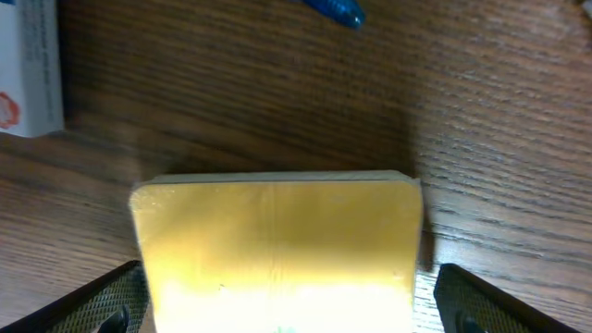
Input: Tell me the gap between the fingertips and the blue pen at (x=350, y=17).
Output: 0.076 metres
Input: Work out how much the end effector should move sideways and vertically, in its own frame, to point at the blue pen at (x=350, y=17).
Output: 0.014 metres right, then 0.074 metres up
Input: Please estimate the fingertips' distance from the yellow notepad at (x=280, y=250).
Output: 0.015 metres
